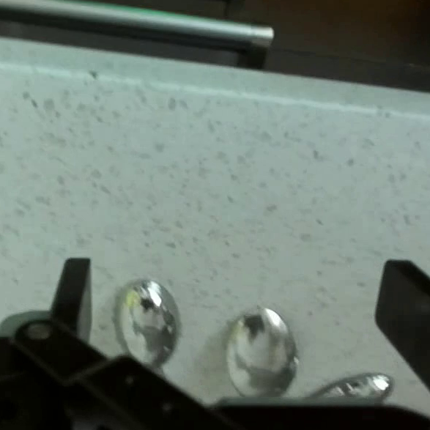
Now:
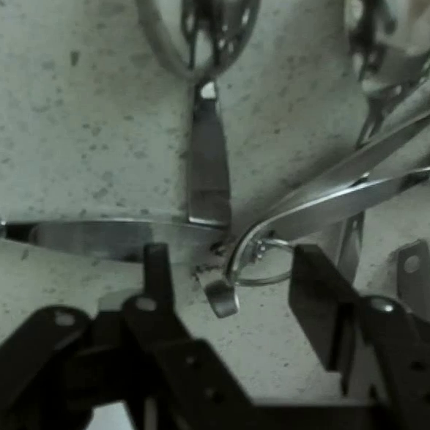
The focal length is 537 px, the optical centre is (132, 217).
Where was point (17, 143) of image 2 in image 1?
hidden
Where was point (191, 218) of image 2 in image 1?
out of view
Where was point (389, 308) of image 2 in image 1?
on the gripper
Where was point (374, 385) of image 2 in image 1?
on the gripper
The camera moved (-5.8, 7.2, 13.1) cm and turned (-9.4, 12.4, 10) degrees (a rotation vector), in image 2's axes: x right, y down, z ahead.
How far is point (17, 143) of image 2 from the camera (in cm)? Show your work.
Match in image 1: hidden, so can't triangulate
Estimated depth: about 13.6 cm
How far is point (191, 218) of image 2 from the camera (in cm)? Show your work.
Match in image 1: out of view, so can't triangulate
Estimated depth: about 16.8 cm
